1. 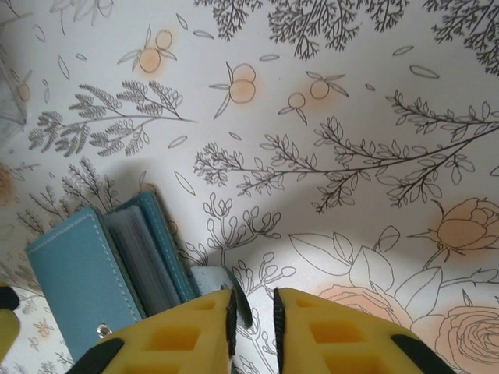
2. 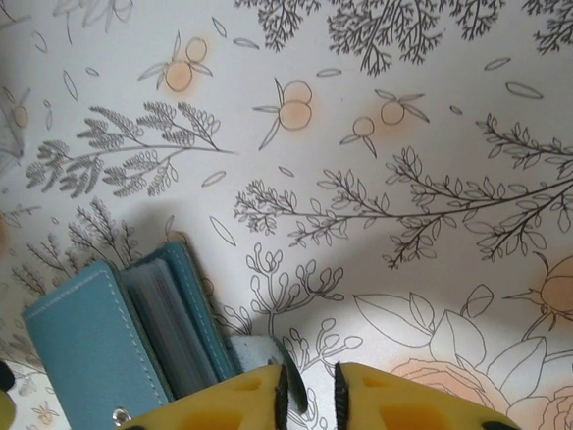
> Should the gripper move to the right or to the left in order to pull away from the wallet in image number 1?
right
